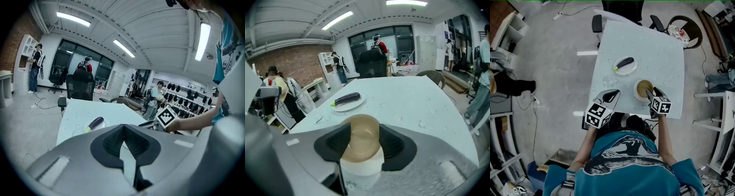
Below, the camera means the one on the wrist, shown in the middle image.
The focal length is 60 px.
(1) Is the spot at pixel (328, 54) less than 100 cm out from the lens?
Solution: No
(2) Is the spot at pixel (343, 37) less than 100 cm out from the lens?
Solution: No
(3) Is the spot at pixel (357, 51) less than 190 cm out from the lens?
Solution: No
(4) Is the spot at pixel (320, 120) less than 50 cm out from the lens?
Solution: Yes
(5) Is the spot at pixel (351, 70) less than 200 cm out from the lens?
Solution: No
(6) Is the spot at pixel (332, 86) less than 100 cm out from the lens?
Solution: No
